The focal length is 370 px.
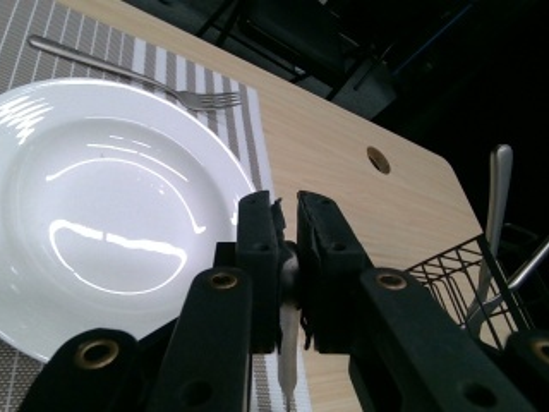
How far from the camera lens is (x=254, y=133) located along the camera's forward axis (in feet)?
1.359

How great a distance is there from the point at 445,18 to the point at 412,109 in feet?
2.957

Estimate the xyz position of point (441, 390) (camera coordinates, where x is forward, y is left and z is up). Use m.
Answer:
(0.049, -0.021, -0.024)

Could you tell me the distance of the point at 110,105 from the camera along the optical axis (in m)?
0.271

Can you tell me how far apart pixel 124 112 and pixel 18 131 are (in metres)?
0.076

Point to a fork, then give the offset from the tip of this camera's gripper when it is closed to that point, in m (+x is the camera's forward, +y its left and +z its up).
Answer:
(139, 76), offset (0.228, 0.129, 0.129)

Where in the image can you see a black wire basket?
[457, 265]

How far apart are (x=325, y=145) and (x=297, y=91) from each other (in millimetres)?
91

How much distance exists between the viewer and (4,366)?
185 mm

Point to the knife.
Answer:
(289, 344)

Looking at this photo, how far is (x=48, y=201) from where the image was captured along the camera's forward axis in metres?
0.233

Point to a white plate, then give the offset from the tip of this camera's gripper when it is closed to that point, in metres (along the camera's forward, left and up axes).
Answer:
(60,215), offset (0.121, 0.143, 0.001)

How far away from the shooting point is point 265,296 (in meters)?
0.080

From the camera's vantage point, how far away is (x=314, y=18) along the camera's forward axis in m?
1.271

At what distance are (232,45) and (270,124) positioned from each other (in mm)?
1358

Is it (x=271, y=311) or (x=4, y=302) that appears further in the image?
(x=4, y=302)

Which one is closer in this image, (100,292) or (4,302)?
(4,302)

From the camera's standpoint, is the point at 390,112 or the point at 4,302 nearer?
the point at 4,302

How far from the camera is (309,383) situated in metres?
0.294

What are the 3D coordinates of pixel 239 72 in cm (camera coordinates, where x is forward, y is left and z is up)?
(45.7, 4.4, 16.4)

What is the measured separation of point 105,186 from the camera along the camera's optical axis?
263 mm
